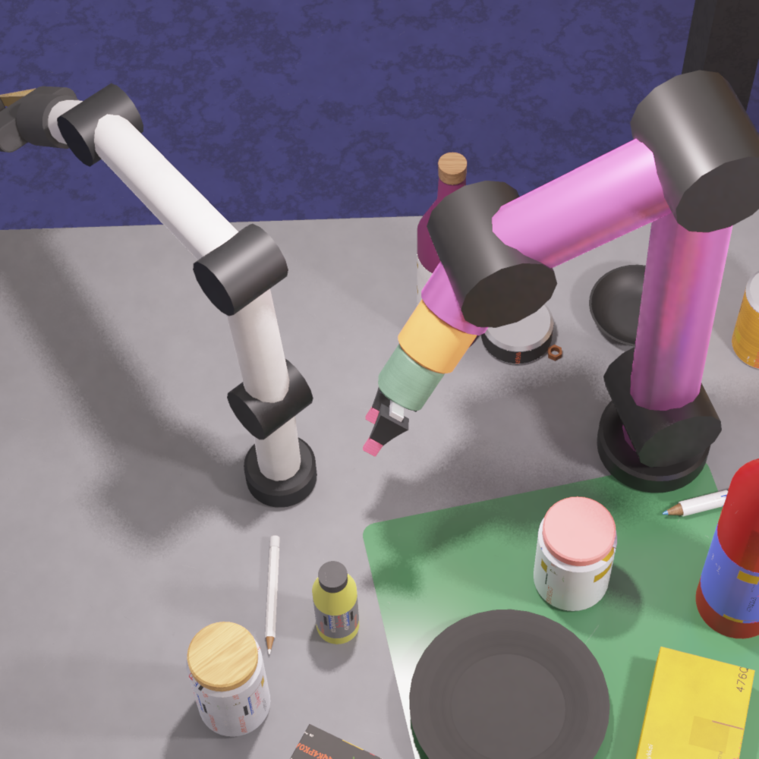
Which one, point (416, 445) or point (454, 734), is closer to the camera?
point (454, 734)

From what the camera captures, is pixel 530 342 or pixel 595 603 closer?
pixel 595 603

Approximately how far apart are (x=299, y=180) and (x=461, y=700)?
1590 millimetres

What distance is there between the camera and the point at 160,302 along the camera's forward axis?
200.3 cm

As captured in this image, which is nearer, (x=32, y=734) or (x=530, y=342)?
(x=32, y=734)

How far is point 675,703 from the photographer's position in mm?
1665

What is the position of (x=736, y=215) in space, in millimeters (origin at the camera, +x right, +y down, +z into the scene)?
(315, -144, 1444)

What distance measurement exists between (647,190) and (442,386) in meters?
0.541

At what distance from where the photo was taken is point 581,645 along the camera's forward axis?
5.646 ft

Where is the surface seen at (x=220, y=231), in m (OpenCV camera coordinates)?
(-0.152, -0.141, 1.561)

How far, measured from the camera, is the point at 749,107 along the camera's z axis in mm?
3183

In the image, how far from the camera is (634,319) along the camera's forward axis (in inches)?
77.47

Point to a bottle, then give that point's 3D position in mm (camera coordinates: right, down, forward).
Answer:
(335,603), at (-45, 230, 1675)

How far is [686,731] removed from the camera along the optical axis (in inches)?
64.91

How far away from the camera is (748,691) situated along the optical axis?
5.481 feet

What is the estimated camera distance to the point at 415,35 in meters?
3.309

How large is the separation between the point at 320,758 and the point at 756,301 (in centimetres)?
75.3

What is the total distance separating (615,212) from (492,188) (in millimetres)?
147
